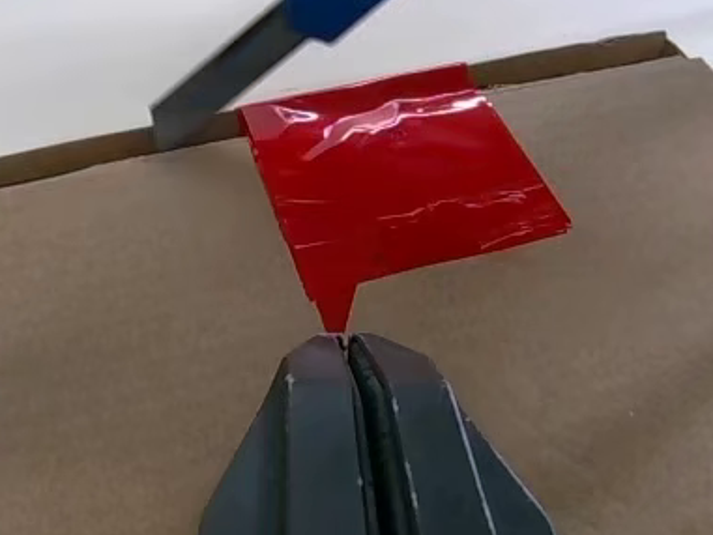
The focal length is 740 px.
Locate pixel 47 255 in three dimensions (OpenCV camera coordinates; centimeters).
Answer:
(-5.0, -0.2, 11.7)

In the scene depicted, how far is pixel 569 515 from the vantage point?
0.093 metres

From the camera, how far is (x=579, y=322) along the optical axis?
11.3 cm

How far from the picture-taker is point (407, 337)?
0.360 ft

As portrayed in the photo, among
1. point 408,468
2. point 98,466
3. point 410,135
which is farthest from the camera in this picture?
point 410,135

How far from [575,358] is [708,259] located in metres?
0.030

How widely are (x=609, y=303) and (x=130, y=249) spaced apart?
0.076 m

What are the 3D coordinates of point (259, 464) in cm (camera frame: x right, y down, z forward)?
(-1.0, 2.0, 7.2)

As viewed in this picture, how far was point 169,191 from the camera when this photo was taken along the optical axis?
127mm

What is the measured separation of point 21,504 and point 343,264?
0.193 ft

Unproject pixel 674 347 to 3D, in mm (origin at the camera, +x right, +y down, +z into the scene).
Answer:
(46, 12, 110)

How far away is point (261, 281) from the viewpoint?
11.5 centimetres

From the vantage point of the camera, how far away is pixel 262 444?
0.249 ft

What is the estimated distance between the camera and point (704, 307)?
115 mm

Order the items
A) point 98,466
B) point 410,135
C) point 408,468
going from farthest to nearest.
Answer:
point 410,135 → point 98,466 → point 408,468

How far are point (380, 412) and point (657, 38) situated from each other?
11.5 cm

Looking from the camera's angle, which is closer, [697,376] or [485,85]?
[697,376]

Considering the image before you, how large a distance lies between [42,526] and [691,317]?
0.096 m

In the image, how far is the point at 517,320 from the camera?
11.3cm

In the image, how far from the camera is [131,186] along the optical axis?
0.418 ft

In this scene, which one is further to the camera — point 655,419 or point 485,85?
point 485,85

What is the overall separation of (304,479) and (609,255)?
0.075 m
